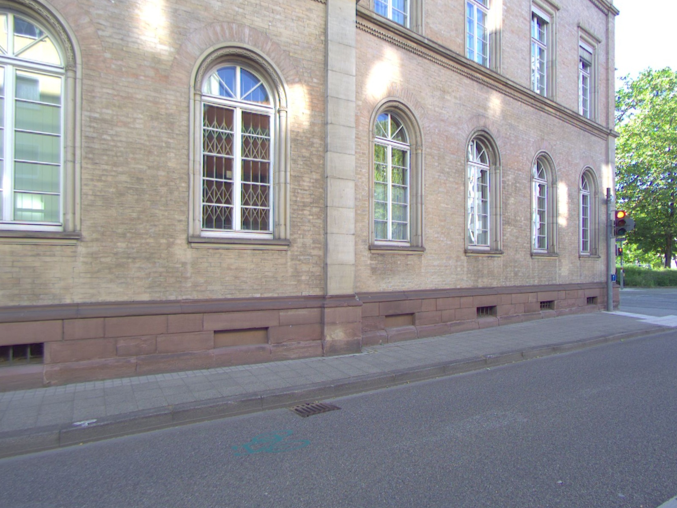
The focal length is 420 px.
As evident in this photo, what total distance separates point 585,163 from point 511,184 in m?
4.70

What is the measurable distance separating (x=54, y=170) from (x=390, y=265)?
224 inches

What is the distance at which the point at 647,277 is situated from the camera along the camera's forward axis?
103ft

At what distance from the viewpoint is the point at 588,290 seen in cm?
1388

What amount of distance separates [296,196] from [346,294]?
5.83 ft

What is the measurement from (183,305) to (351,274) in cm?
291

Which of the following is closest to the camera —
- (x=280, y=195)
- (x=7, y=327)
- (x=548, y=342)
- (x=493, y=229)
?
(x=7, y=327)

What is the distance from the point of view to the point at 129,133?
5521mm

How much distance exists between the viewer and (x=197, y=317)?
5880 millimetres

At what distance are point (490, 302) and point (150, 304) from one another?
797 centimetres

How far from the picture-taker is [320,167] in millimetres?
6944

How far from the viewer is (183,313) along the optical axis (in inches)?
226

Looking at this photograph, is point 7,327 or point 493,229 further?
point 493,229

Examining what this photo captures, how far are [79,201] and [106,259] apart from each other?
77 cm

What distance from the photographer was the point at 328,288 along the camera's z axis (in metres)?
6.96

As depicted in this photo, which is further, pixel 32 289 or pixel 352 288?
pixel 352 288

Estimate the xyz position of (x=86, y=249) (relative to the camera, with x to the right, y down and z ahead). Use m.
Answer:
(-3.23, -0.05, 5.28)

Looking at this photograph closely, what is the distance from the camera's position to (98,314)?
17.2 ft

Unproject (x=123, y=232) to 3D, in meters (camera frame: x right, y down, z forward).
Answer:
(-2.86, -0.27, 5.52)

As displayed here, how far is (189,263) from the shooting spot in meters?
5.92

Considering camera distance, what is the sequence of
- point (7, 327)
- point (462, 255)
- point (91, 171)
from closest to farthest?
point (7, 327) < point (91, 171) < point (462, 255)

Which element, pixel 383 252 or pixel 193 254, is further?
pixel 383 252

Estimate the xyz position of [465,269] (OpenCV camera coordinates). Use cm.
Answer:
(294, 35, 981)
